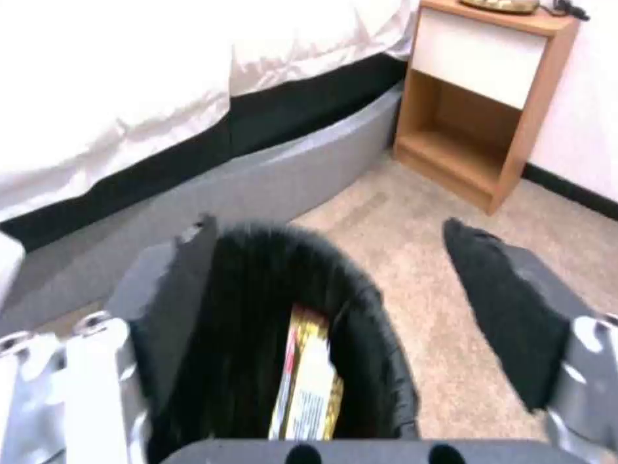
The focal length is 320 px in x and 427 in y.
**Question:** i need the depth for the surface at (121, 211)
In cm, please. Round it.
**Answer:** 67 centimeters.

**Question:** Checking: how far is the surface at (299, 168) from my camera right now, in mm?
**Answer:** 921 millimeters.

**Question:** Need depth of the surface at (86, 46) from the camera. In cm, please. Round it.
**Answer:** 48 centimeters.

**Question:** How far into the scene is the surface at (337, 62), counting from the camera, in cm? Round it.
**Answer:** 90 centimeters.

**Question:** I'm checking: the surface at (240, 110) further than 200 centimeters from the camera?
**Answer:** No.

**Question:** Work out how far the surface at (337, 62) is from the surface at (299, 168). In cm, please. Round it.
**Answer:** 25 centimeters.

